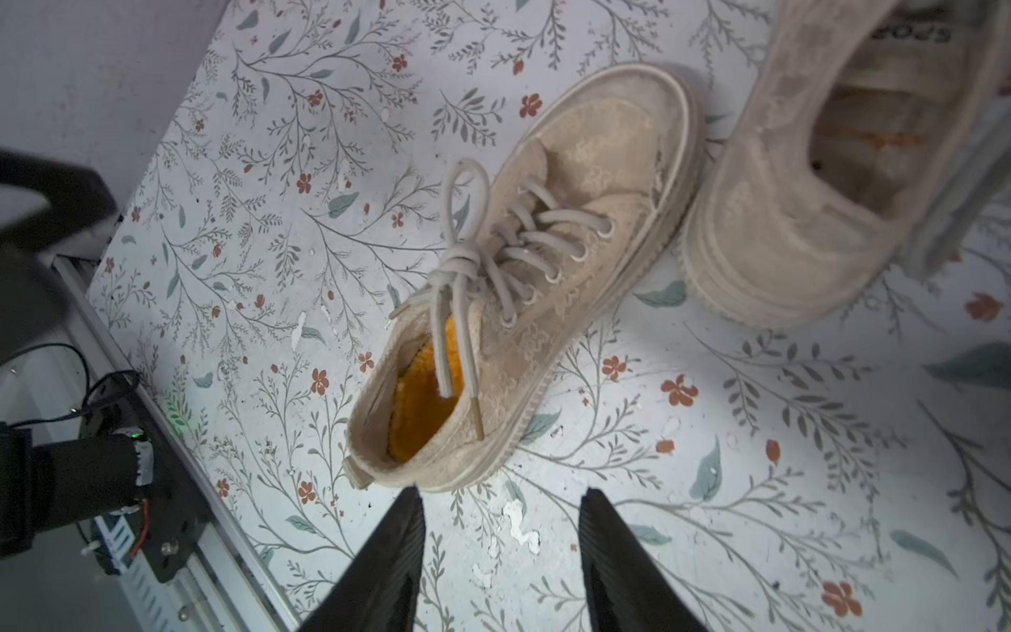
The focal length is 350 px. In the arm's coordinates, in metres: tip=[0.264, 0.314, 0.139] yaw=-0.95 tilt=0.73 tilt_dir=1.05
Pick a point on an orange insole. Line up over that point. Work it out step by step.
Orange insole: at (422, 404)
Going straight down, the gripper lands at: (576, 441)
Offset right in the picture ≈ -0.068 m
Offset up in the picture ≈ 0.020 m
Picture right, in the arm's axes = (cos(yaw), sin(yaw)) = (cos(-0.95), sin(-0.95)) = (0.582, -0.813)
Picture up, in the arm's axes = (-sin(yaw), cos(yaw)) = (0.813, 0.582)
Move = offset right × picture right + offset up × picture up = -0.068 × (0.582, -0.813) + 0.020 × (0.813, 0.582) = (-0.023, 0.067) m
Goal = tip + move = (0.264, 0.314) + (-0.023, 0.067) = (0.241, 0.381) m
Distance to move = √((-0.023)² + 0.067²) = 0.071 m
Lined up before moving (within 0.02 m)? 0.071 ≥ 0.02, so no
